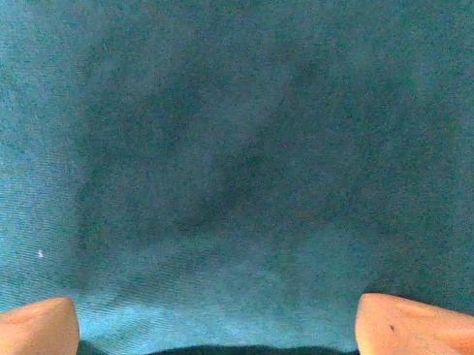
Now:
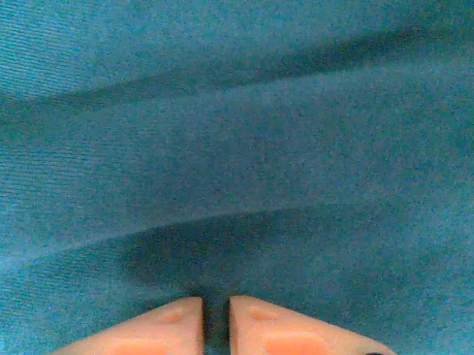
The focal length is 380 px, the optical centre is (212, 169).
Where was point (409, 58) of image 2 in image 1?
out of view
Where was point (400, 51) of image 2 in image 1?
out of view
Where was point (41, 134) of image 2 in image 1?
out of view
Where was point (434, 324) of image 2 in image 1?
out of view
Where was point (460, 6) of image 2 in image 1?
out of view
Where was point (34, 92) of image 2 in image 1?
out of view
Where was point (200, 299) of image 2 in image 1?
on the gripper
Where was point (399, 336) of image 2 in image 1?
out of view
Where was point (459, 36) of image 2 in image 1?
out of view
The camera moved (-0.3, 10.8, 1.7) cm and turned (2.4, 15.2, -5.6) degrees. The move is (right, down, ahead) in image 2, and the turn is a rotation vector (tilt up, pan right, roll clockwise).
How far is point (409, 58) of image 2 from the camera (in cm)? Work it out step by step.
Same point in image 1: out of view, so can't triangulate
Estimated depth: about 9.2 cm
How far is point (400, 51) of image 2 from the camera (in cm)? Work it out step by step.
Same point in image 1: out of view, so can't triangulate
Estimated depth: about 9.2 cm
